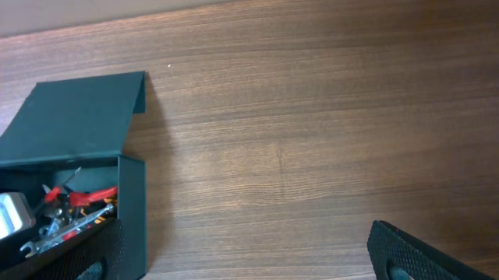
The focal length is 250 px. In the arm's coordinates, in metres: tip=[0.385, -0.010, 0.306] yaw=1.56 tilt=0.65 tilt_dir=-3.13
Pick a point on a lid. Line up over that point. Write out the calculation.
Lid: pixel (70, 124)
Spot straight below the gripper: (249, 205)
Gap right in the image ≈ -0.278 m
Gap up in the image ≈ 0.119 m
Image right, in the arm's axes = (cos(yaw), sin(yaw)) = (cos(1.56), sin(1.56)) = (0.011, 1.000)
Image up, in the arm's axes = (-sin(yaw), cos(yaw)) = (-1.000, 0.011)
Move = gap right × image right + gap up × image up = -0.278 × (0.011, 1.000) + 0.119 × (-1.000, 0.011) = (-0.122, -0.277) m
New position = tip + move = (0.385, -0.010) + (-0.122, -0.277) = (0.263, -0.287) m
Length of the move = √((-0.122)² + (-0.277)²) = 0.303 m
Already lined up (within 0.02 m)? 0.303 ≥ 0.02, so no
